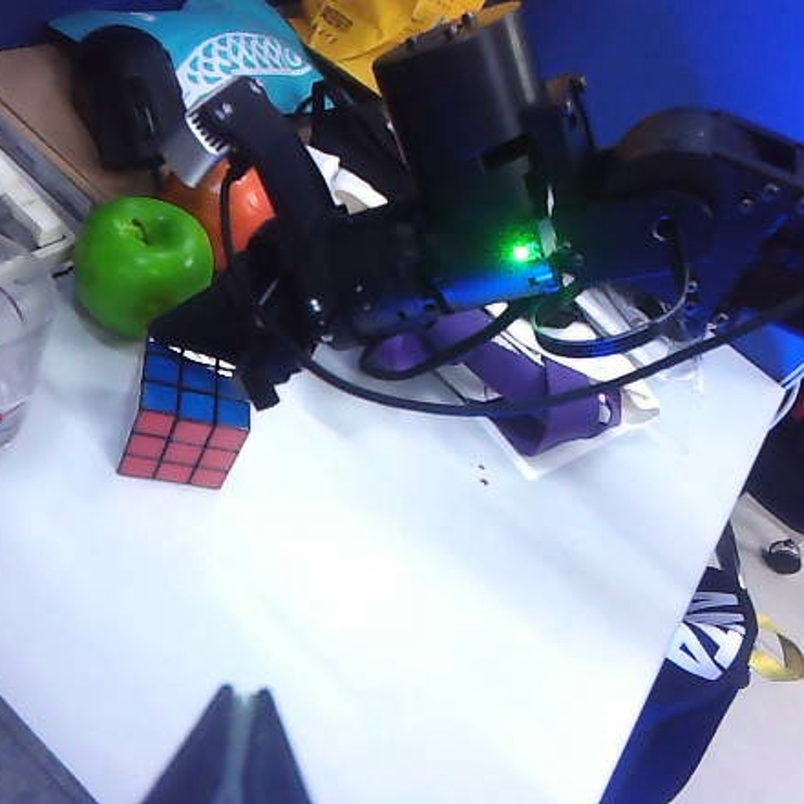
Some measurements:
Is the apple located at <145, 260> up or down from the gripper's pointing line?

down

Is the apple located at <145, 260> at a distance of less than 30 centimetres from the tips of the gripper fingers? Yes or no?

no

